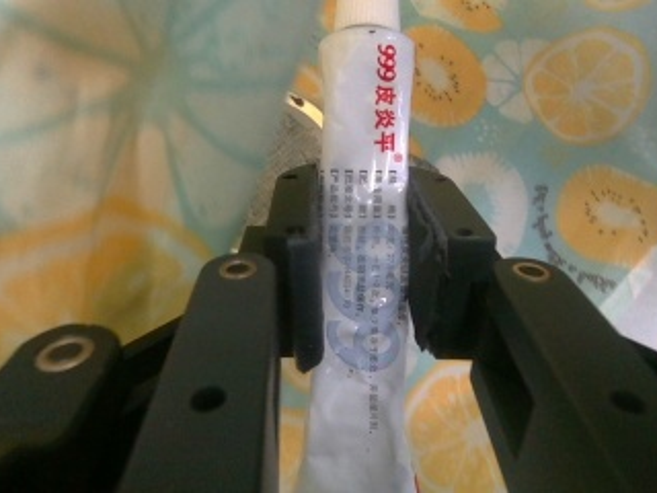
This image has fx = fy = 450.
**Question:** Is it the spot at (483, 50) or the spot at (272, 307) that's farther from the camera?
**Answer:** The spot at (483, 50) is further.

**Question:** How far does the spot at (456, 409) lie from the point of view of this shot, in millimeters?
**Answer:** Its depth is about 154 mm.

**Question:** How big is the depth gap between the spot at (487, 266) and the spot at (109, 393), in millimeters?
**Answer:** 21 mm farther.

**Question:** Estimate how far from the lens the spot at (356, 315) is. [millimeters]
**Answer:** It's roughly 97 mm from the lens.

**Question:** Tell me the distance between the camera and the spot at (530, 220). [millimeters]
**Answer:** Approximately 177 mm.

